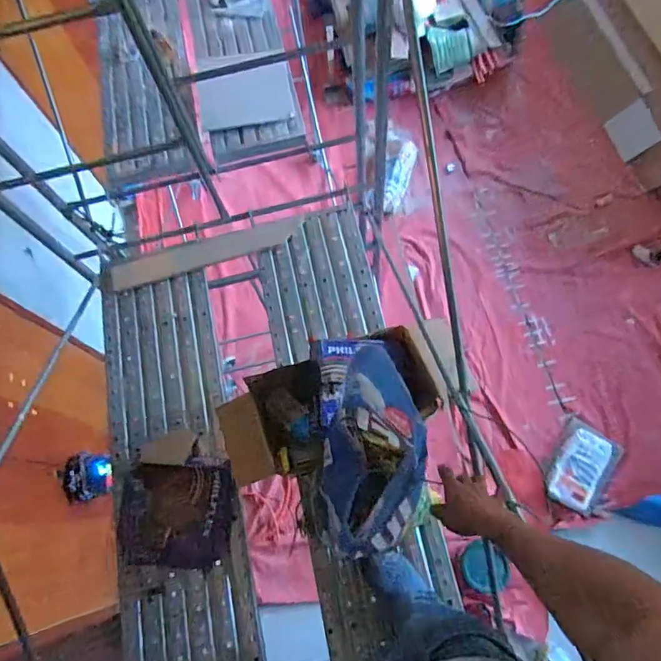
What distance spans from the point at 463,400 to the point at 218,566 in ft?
2.777

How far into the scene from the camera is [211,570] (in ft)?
4.429

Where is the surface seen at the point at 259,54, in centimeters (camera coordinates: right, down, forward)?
(-32.5, -126.7, 220.8)

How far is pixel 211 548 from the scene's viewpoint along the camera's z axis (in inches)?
53.67

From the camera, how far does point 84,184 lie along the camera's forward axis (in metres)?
2.051

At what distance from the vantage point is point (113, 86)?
224.3 cm

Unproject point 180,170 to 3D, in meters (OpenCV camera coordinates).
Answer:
(-0.626, -0.670, 2.015)

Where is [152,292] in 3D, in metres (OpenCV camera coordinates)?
(-0.642, -0.139, 1.740)

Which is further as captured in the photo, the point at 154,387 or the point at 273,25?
the point at 273,25

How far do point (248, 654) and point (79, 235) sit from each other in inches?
67.98

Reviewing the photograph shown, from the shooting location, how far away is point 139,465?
1.414 m

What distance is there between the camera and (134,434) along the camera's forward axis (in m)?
1.494

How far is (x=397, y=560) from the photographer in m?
1.273

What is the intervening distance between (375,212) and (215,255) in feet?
2.265

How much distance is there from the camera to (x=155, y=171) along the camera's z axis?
6.607 feet

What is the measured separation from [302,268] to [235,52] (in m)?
1.316

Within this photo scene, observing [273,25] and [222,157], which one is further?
[273,25]

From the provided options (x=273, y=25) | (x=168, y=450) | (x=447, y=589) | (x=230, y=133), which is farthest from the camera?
(x=273, y=25)

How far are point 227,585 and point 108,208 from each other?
1.657 meters

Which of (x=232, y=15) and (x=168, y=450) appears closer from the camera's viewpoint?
(x=168, y=450)

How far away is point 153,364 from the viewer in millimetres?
1611

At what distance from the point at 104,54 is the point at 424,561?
257.2cm

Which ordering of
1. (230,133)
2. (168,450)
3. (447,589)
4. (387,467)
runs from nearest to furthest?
(387,467) < (447,589) < (168,450) < (230,133)
